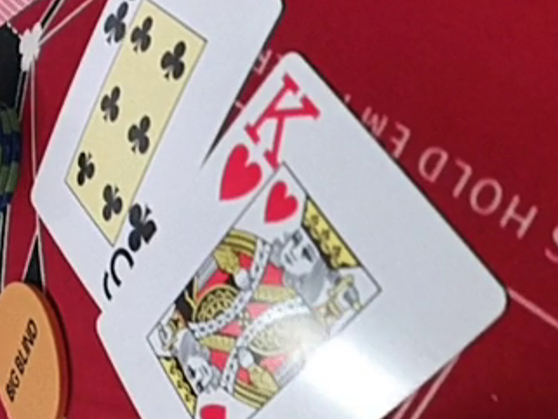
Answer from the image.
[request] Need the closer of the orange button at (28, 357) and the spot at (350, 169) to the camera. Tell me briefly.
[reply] The spot at (350, 169) sits closer.
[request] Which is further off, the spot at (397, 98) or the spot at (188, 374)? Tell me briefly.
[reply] Looks like the spot at (188, 374).
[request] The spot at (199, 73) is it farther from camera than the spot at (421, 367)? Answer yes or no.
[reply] Yes
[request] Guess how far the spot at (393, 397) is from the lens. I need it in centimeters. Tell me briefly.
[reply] It's 9.6cm away.
